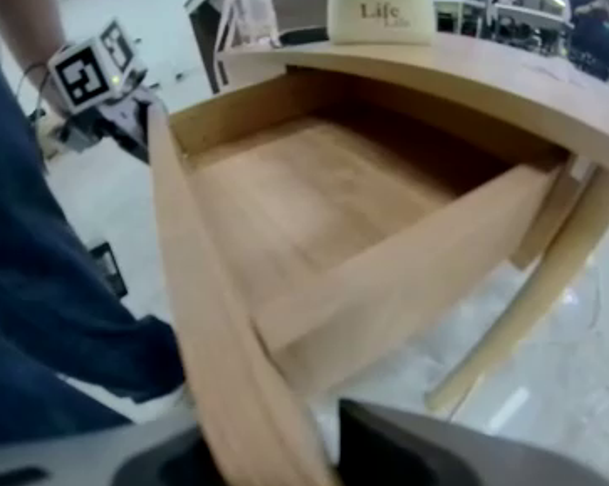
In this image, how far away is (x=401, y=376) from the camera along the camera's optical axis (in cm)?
42.0

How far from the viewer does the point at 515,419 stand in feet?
1.028

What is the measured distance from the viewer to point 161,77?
4.630m

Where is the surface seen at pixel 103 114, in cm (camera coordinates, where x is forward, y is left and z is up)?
(22.8, 22.3, 15.3)

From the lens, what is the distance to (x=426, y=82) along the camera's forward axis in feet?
0.475

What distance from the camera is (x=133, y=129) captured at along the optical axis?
0.883 ft

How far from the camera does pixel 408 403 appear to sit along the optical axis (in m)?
0.380

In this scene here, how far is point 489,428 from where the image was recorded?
1.044 ft

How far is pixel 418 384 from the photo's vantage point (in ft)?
1.320

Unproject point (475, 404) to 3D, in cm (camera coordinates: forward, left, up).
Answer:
(35.4, -32.2, -28.8)

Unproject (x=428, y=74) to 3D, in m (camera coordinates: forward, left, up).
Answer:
(0.141, -0.079, 0.110)

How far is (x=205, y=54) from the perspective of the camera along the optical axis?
1.359 meters

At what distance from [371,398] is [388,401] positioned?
31 mm
